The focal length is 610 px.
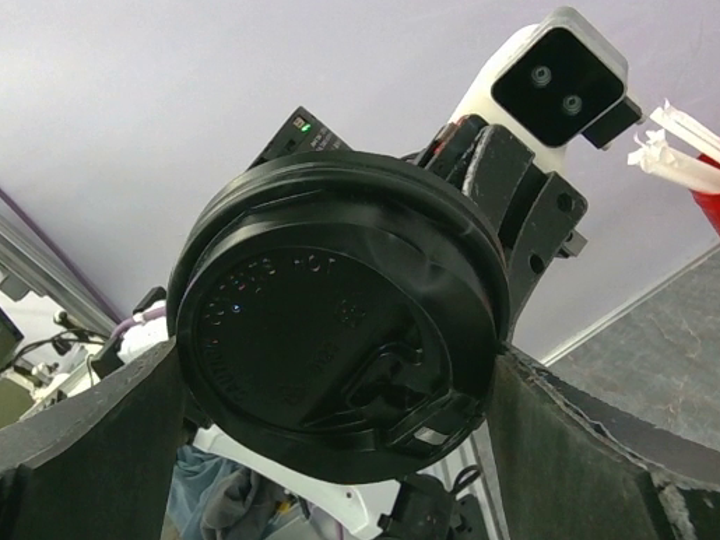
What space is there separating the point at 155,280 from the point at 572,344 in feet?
1.862

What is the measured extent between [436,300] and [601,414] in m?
0.044

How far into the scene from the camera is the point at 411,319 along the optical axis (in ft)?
0.444

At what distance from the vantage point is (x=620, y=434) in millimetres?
87

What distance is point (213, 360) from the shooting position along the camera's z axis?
0.143 m

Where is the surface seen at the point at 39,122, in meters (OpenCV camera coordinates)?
(-0.396, -0.182, 0.735)

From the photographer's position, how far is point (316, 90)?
0.728m

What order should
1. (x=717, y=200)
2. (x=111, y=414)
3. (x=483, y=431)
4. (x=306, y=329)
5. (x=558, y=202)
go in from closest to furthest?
(x=111, y=414), (x=306, y=329), (x=558, y=202), (x=717, y=200), (x=483, y=431)

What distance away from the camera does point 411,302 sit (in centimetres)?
13.2

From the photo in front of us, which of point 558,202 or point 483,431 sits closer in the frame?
point 558,202

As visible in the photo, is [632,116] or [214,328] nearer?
[214,328]

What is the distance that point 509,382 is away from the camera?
12.5 centimetres

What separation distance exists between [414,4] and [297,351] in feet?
2.102

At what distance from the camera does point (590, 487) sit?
85 mm

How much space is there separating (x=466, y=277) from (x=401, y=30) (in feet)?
2.081

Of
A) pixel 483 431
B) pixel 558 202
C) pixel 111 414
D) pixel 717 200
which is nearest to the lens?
pixel 111 414

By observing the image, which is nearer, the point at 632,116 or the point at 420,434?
the point at 420,434

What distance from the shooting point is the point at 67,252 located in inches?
31.84

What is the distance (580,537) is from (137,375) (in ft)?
0.267

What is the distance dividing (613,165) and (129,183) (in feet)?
2.021

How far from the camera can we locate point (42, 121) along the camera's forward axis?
28.96 inches

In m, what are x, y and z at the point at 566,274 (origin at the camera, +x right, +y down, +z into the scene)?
(0.283, 0.007, 0.838)

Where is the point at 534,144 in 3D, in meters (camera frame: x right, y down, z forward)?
(0.076, -0.054, 0.266)
